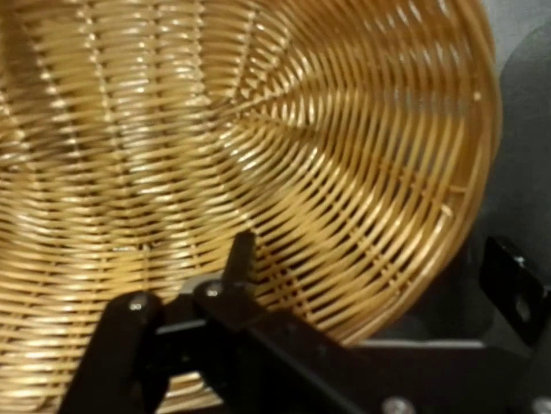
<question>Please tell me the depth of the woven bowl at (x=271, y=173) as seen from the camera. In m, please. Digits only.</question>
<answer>0.175</answer>
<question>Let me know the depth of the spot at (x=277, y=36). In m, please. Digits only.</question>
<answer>0.161</answer>
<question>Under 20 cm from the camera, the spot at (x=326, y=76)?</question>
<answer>Yes</answer>
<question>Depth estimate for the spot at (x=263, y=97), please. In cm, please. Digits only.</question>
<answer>17.0</answer>
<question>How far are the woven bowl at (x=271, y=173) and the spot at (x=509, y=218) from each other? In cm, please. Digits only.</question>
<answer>10.3</answer>
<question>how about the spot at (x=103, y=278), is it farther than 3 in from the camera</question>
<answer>Yes</answer>
